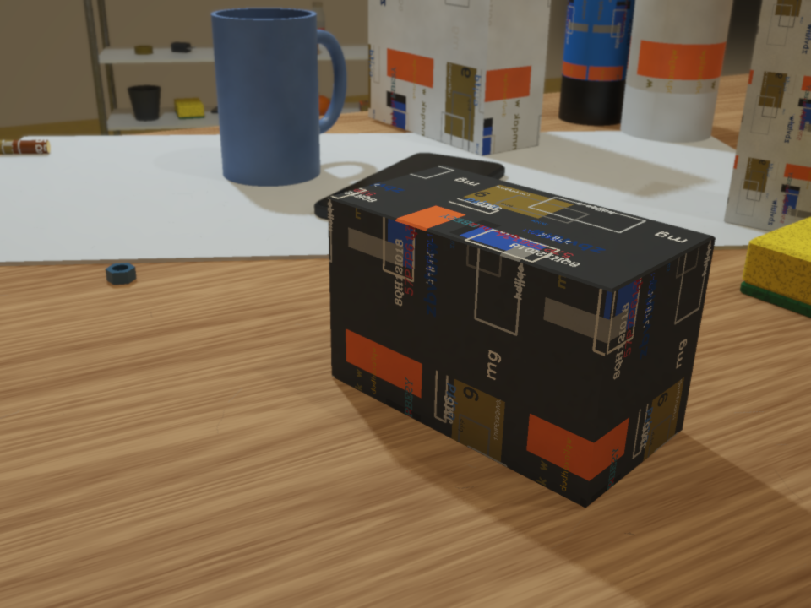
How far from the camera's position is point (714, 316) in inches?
16.56

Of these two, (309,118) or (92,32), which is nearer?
(309,118)

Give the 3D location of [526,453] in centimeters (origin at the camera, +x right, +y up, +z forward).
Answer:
(4.1, -5.0, 29.5)

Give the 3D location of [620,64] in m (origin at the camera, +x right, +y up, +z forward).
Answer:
(0.189, 0.211, 0.767)

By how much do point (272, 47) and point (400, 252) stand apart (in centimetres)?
29.8

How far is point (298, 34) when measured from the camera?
562mm

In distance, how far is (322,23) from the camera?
98.78 inches

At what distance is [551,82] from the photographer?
19.721 feet

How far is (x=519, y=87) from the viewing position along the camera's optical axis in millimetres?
672

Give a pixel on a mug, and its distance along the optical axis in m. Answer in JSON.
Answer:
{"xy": [272, 94], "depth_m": 0.568}

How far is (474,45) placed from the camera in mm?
650

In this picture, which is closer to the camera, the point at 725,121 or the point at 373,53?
the point at 373,53

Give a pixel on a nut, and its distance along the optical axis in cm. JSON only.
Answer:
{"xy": [121, 274], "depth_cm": 44.2}

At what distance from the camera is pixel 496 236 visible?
29.0 cm

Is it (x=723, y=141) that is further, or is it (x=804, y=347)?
(x=723, y=141)

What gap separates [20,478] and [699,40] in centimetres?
59.8

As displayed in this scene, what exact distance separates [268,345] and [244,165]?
0.238 metres

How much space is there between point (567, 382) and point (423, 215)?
0.080m

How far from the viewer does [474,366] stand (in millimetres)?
300
